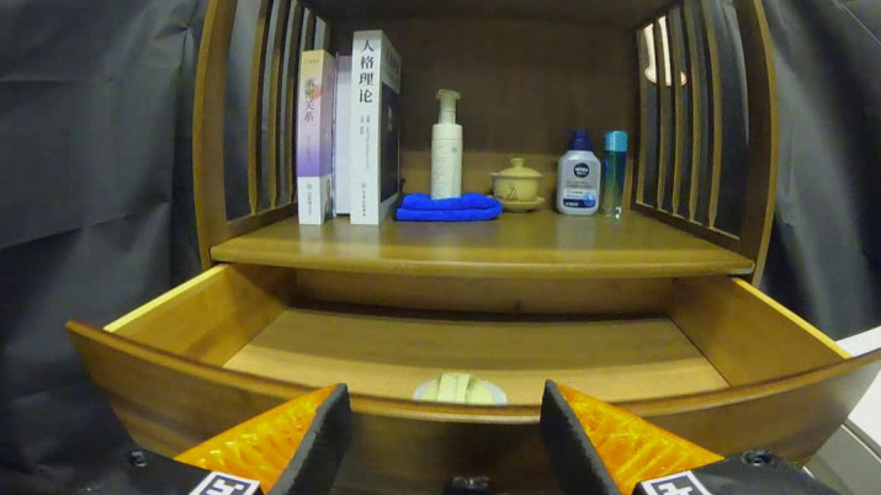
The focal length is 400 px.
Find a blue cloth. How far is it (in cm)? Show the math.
Position in the image: (475, 207)
Edge pixels: (398, 207), (502, 207)
Apparent span = 502 - 398 = 104 px
True span ~ 13.2 cm
Depth = focal length * true span / apparent span = 400 * 13.2 / 104 = 50.8 cm
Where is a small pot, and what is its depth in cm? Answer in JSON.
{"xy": [519, 180], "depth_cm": 55.9}
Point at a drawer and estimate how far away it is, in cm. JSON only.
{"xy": [699, 355], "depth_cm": 35.3}
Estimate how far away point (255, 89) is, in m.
0.401
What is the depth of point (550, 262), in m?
0.326
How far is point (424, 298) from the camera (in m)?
0.479
